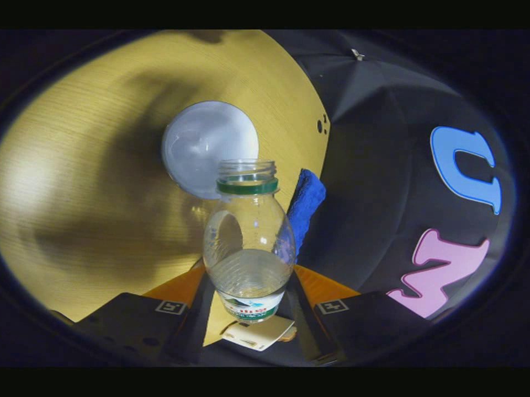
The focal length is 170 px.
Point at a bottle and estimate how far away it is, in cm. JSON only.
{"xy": [250, 243], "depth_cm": 9.7}
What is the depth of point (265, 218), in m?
0.097
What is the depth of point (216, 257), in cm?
10.3
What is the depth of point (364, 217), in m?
0.382
